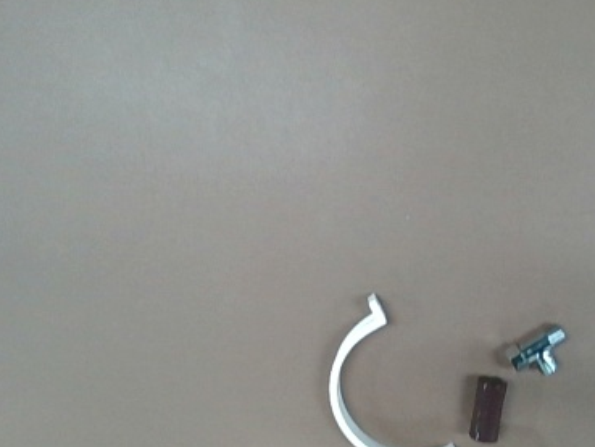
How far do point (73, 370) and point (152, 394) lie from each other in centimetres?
8.7

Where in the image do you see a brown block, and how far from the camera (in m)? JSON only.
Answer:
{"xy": [487, 404], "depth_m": 0.578}

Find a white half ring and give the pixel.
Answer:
(355, 430)

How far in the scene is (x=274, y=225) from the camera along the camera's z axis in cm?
62.6

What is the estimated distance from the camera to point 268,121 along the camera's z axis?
61.9cm

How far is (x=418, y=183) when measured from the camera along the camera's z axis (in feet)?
1.959

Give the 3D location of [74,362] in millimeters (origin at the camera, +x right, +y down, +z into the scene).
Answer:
(-230, 146, 676)

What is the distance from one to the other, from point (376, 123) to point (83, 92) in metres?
0.286

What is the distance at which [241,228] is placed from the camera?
63.2cm

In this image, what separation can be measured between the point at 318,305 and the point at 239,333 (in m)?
0.087

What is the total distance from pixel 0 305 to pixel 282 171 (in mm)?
328

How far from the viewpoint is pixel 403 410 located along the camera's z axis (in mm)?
617

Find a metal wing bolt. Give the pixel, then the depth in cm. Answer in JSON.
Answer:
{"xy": [537, 349], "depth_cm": 57.0}

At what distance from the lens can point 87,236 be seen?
0.661 m

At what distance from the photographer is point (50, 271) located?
26.45 inches

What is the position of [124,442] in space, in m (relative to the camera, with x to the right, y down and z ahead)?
(-0.182, 0.234, 0.675)

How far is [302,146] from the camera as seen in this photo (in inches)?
24.20

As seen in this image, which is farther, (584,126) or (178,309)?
(178,309)

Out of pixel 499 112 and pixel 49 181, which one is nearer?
pixel 499 112

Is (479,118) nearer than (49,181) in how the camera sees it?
Yes
